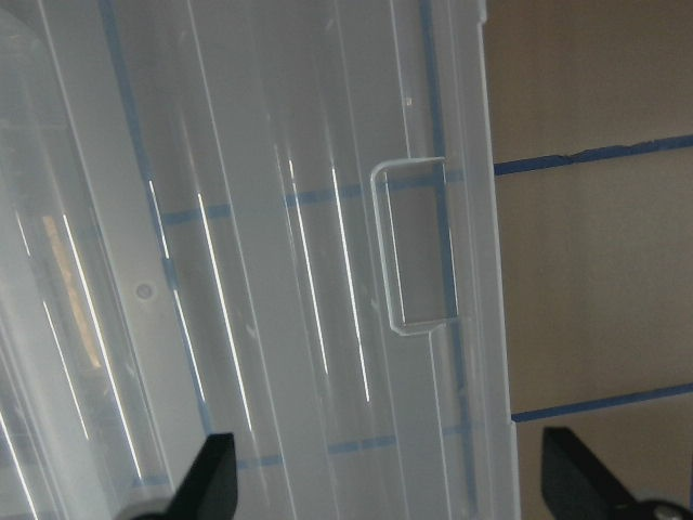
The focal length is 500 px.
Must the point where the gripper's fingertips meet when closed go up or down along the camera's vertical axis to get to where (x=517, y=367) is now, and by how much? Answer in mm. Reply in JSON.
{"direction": "down", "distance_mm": 44}

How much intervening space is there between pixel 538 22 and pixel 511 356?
28.9cm

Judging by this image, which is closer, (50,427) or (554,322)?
(50,427)

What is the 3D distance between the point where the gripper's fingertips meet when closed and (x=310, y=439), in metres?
0.339

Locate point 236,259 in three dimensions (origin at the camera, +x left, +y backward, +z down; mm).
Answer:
(96, -429, -1)

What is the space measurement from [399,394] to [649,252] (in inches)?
10.27

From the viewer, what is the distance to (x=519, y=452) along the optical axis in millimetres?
497

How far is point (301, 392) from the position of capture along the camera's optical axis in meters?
0.465

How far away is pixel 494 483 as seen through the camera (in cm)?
27.9

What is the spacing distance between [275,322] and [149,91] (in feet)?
0.701

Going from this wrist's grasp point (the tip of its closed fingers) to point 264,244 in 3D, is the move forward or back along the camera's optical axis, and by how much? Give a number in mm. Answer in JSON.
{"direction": "forward", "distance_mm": 267}

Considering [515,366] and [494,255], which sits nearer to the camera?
[494,255]

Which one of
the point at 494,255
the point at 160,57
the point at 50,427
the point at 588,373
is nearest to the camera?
the point at 494,255

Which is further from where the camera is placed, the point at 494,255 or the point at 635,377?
the point at 635,377

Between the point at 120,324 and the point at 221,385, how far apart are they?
10.2 cm

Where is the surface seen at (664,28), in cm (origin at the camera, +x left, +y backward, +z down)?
(-25.7, -40.7, -18.8)

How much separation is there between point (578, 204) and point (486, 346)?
249 mm

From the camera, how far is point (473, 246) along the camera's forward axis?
9.30 inches

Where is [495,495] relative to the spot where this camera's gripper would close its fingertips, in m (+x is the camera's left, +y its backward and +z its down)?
(-0.071, -0.122, 0.075)

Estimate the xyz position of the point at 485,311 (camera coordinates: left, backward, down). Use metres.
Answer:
(-0.066, -0.243, 0.025)

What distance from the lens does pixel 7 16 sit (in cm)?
37.0

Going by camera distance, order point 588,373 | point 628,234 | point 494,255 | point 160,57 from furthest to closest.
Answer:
point 588,373 > point 628,234 > point 160,57 > point 494,255

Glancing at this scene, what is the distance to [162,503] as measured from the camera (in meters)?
0.441

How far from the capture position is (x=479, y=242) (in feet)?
0.769

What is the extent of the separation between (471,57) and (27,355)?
1.332 ft

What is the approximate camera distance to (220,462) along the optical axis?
0.129 m

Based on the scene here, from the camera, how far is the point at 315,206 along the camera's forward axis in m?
0.423
